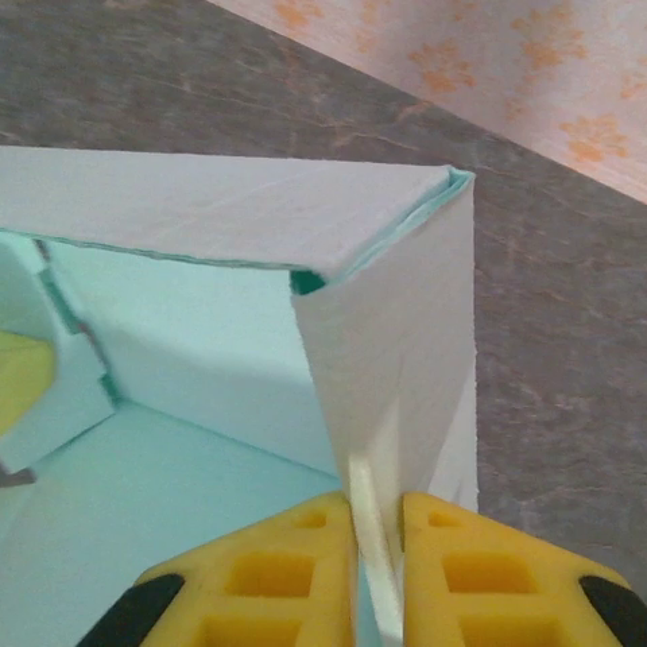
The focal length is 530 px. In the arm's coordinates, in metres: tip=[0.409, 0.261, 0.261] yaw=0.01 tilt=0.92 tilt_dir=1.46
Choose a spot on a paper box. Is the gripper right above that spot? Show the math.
Paper box: pixel (256, 322)
Where the gripper would land: (382, 517)
Offset right in the picture ≈ -0.029 m
Offset up in the picture ≈ 0.056 m
Picture right, in the arm's axes = (cos(yaw), sin(yaw)) = (cos(0.01), sin(0.01)) = (1.000, 0.010)
Picture up, in the arm's axes = (-sin(yaw), cos(yaw)) = (-0.010, 1.000)
Move = offset right × picture right + offset up × picture up = -0.029 × (1.000, 0.010) + 0.056 × (-0.010, 1.000) = (-0.030, 0.056) m
New position = tip + move = (0.409, 0.261) + (-0.030, 0.056) = (0.379, 0.317) m
Distance to move = √((-0.030)² + 0.056²) = 0.064 m
Lined up (within 0.02 m)? 0.064 ≥ 0.02, so no
